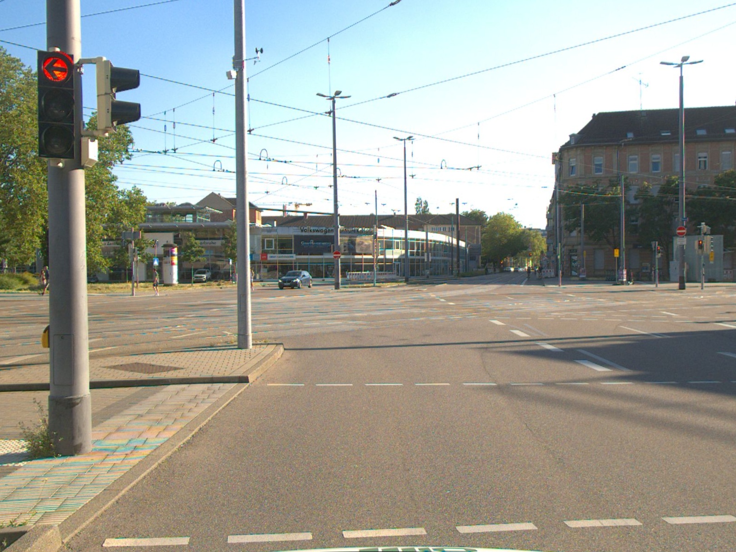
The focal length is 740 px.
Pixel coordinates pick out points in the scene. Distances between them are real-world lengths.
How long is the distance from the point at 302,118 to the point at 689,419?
49.0 feet

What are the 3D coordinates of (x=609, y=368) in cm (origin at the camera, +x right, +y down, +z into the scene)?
(408, 148, 1250)

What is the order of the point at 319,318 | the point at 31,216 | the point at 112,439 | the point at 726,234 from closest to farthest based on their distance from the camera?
1. the point at 112,439
2. the point at 319,318
3. the point at 31,216
4. the point at 726,234

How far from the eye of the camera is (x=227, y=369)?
10762 millimetres

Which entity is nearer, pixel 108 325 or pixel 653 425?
pixel 653 425

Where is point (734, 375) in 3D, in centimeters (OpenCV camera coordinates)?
(576, 149, 1162)

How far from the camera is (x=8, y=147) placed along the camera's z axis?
60941 millimetres

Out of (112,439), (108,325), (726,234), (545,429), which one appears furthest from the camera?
(726,234)

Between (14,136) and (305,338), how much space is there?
5237 cm

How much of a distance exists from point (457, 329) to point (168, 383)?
10.6 m

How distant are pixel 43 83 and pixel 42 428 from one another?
2966 millimetres

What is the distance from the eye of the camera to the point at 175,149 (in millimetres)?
25366

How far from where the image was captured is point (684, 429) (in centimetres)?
748

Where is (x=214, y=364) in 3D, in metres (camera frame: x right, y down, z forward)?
(-2.35, 1.28, 11.42)

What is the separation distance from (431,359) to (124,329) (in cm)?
1005

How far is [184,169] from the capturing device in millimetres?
29007

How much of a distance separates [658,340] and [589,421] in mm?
10306

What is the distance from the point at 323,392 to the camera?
965cm

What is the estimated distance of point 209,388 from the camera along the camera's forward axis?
32.0ft

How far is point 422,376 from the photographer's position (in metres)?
11.2

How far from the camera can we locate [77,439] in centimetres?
617

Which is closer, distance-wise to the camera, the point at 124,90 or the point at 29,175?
the point at 124,90

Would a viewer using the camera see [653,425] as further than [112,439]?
Yes
